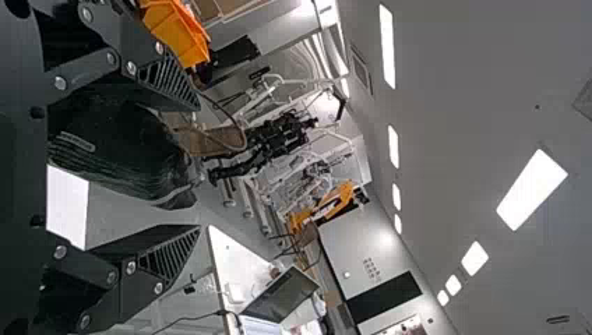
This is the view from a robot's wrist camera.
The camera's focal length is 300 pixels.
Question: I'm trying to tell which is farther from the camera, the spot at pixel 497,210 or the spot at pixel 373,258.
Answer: the spot at pixel 373,258

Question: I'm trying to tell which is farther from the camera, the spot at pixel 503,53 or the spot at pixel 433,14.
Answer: the spot at pixel 433,14

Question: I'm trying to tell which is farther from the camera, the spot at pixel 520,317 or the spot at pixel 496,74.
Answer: the spot at pixel 520,317

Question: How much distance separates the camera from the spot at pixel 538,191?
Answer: 2.47 meters

